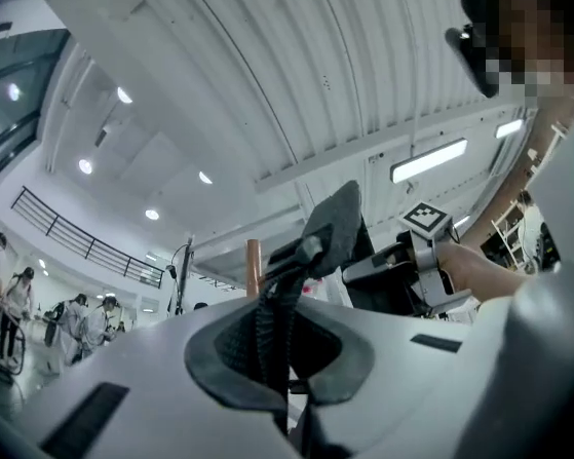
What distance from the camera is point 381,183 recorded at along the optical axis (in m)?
1.890

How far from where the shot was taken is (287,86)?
86.6 cm

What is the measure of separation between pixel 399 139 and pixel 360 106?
19.60 inches

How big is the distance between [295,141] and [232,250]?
112.4cm

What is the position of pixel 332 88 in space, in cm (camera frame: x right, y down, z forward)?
(36.7, -106.6, 91.5)

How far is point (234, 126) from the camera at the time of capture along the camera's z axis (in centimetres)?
103.0

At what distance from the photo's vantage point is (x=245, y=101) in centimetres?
89.1

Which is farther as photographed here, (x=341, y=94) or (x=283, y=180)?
(x=283, y=180)

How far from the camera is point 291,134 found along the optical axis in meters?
1.191

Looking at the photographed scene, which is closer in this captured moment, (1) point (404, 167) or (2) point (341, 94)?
(2) point (341, 94)

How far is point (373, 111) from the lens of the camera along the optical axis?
1096mm

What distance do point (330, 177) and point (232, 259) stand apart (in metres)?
1.442

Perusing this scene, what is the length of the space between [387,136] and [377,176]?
24.37 inches

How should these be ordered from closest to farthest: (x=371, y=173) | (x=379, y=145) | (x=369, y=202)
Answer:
(x=379, y=145), (x=371, y=173), (x=369, y=202)

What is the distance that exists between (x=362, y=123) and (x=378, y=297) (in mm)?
1555

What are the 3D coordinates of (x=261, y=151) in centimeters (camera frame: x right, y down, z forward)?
(-22.1, -69.5, 126.8)

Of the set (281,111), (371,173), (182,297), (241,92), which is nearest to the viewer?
(182,297)

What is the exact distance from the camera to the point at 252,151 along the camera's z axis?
49.13 inches

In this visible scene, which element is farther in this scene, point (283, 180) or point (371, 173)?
point (371, 173)

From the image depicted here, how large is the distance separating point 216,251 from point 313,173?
113.0cm

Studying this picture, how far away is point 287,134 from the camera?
1.184 m

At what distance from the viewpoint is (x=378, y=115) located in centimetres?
113.3

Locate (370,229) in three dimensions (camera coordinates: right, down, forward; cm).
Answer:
(158.5, 0.9, 280.2)
